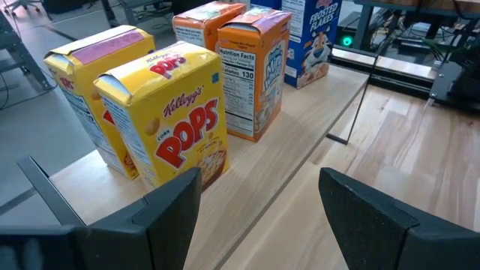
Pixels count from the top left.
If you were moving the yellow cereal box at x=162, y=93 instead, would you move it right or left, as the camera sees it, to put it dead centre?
right

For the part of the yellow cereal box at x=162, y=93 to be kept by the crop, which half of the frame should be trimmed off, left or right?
right

